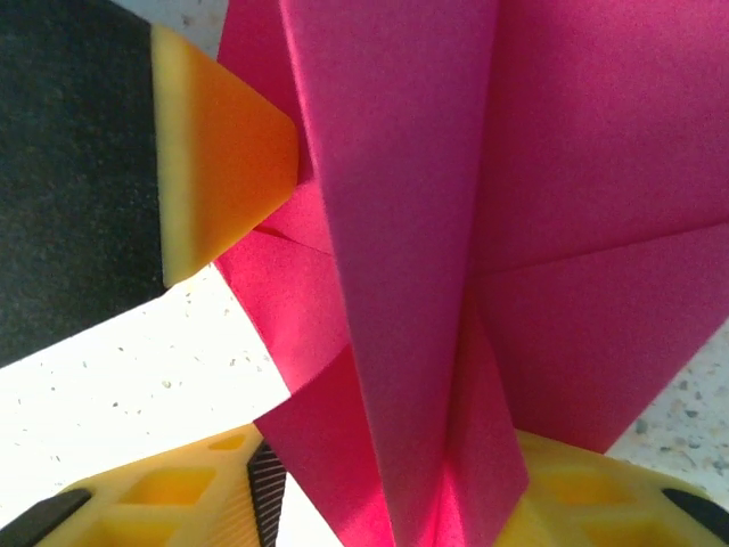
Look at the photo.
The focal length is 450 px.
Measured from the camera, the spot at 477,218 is 83 mm away.
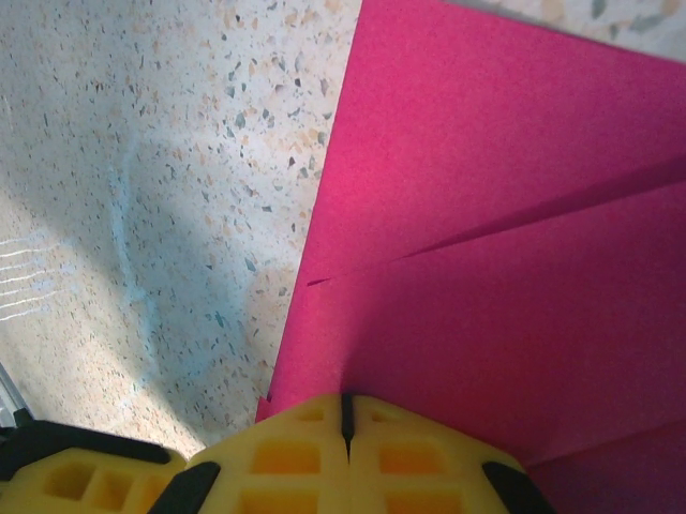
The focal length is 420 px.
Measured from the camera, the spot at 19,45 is 181 mm away.
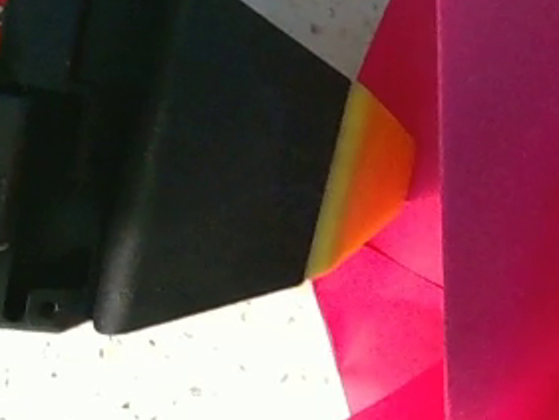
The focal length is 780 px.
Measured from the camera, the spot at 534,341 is 148 mm away.
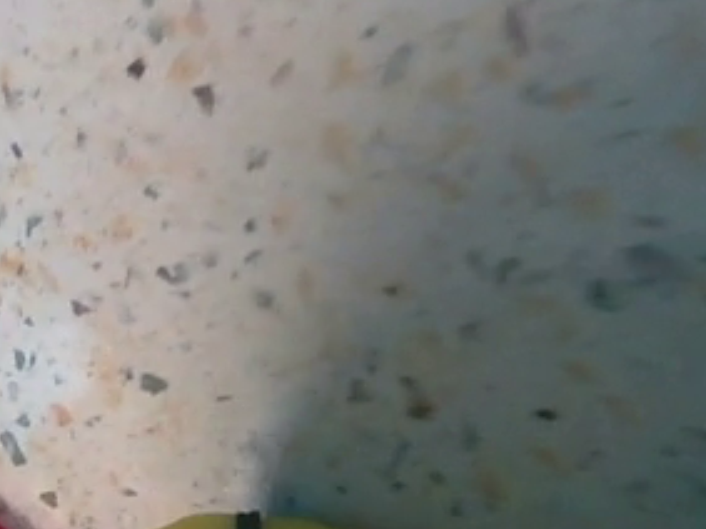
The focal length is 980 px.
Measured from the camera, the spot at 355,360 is 85 mm away.
